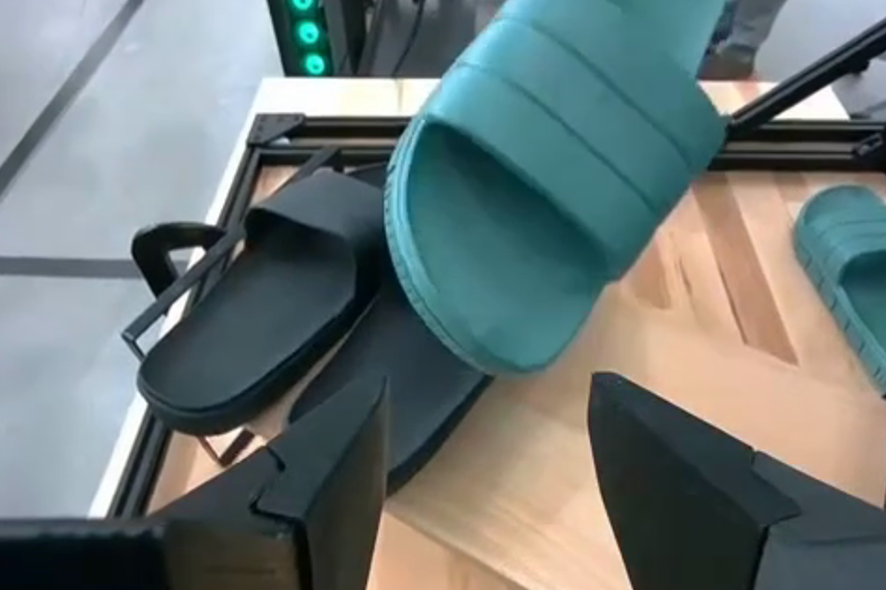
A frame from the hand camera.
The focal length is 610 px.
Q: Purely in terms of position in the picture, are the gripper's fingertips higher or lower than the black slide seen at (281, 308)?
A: Lower
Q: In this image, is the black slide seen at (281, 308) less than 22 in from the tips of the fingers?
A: Yes
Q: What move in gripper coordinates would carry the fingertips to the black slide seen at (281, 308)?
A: Left 4.3 in, down 3.0 in, forward 9.6 in
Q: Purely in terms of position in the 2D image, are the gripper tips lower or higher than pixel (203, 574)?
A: Higher
